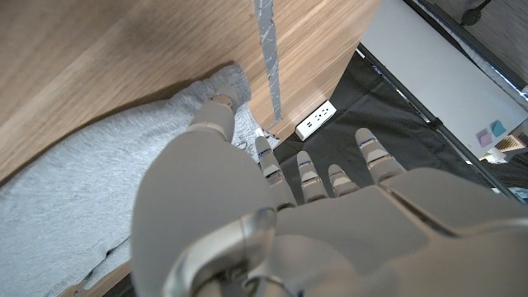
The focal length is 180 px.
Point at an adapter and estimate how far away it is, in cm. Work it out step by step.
Pixel: (318, 121)
Opposite edges: (298, 135), (332, 105)
Apparent size = sqrt((332 - 298)**2 + (135 - 105)**2) = 45 px
Physical size ~ 15.1 cm
Distance from the camera = focal length * physical size / apparent size = 180 * 15.1 / 45 = 60.4 cm
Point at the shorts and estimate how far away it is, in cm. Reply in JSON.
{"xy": [82, 194], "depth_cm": 16.7}
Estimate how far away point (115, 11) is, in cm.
9.6
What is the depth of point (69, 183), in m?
0.149
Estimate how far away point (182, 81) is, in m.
0.161
